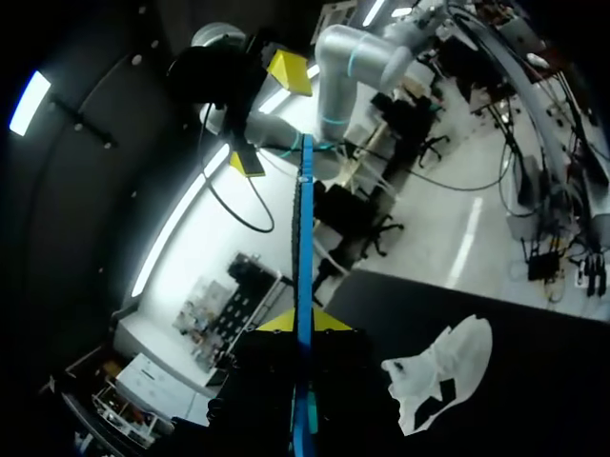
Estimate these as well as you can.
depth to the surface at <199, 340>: 111.1 inches
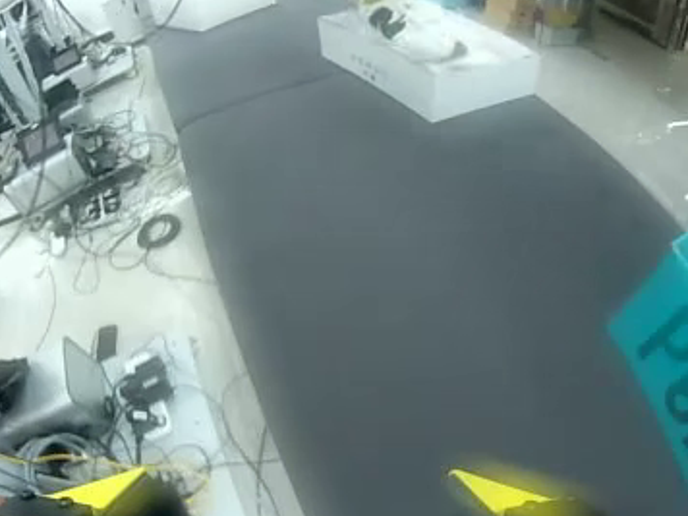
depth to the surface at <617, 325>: 15.8 inches
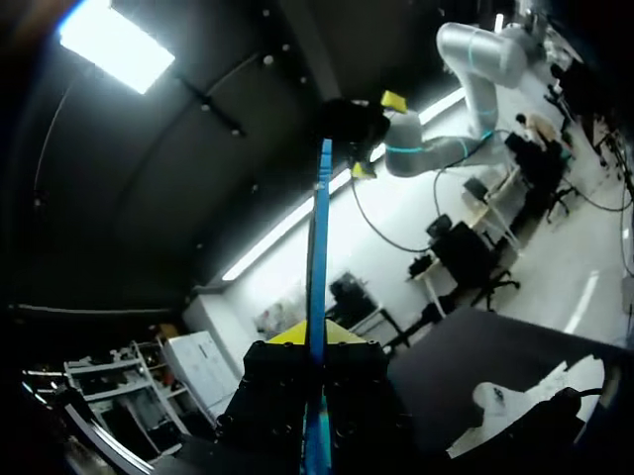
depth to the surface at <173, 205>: 90.9 inches
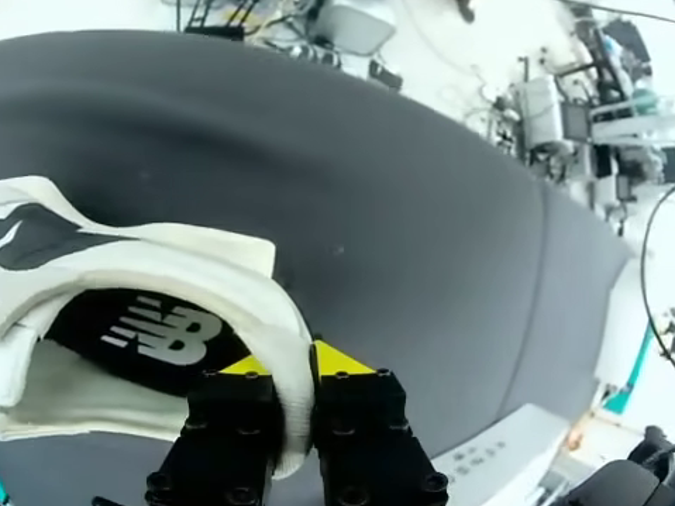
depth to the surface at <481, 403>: 12.9 inches
